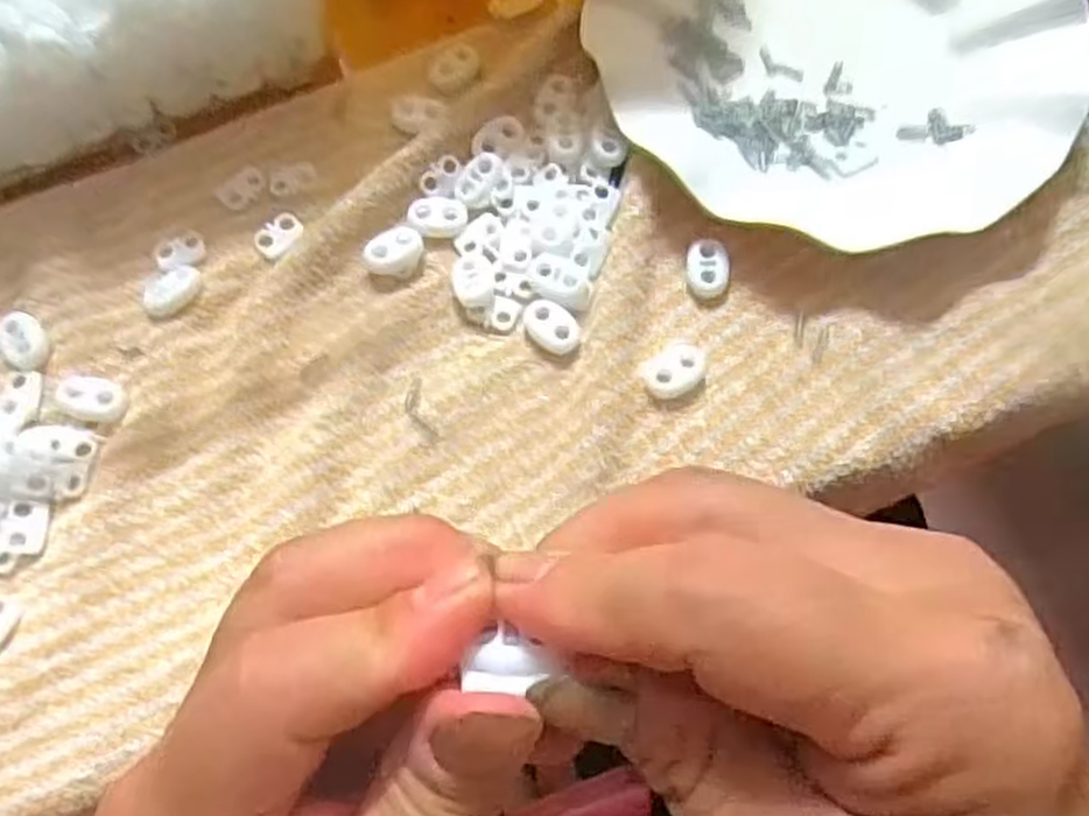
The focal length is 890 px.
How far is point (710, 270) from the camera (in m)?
0.324
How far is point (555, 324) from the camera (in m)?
0.315
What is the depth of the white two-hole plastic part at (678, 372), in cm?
31.3
